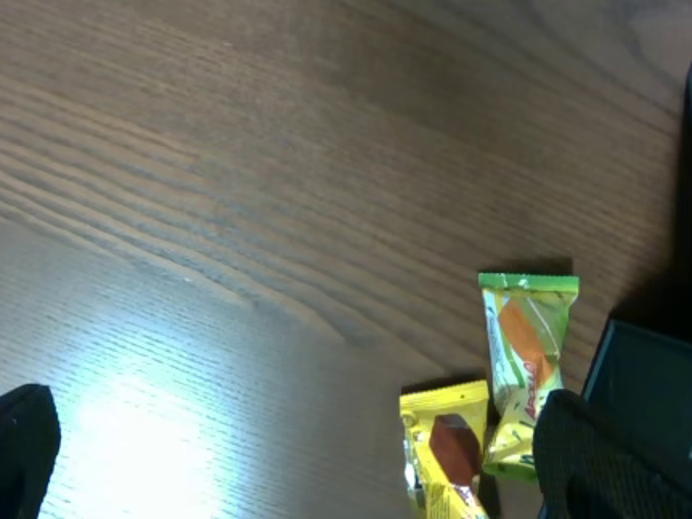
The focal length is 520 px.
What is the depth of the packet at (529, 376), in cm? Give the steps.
Real span ~ 12.0 cm
Edges: (529, 275), (529, 479)
Apparent span = 479 - 275 = 204 px
Distance from the camera = focal length * real span / apparent span = 520 * 12.0 / 204 = 30.6 cm
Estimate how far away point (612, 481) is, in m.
0.073
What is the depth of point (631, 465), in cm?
6.9
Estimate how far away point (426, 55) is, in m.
0.318
